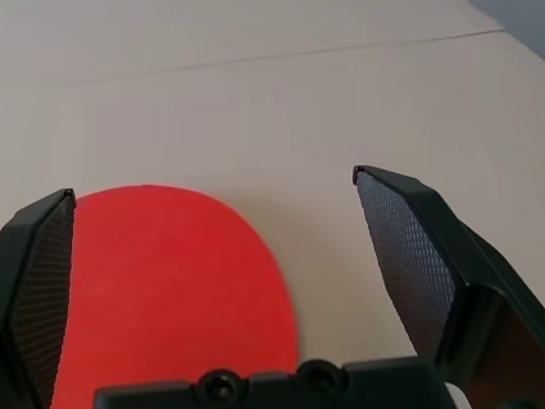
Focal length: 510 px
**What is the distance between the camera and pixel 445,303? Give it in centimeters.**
Roughly 9.4 centimeters from the viewpoint.

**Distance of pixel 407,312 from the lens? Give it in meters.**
Maybe 0.113 meters.

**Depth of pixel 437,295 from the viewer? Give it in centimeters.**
That's 9.7 centimeters.

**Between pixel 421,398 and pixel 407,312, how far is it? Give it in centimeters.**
Best guess: 4.8 centimeters.

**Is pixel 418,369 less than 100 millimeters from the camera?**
yes

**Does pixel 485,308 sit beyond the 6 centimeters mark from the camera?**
yes

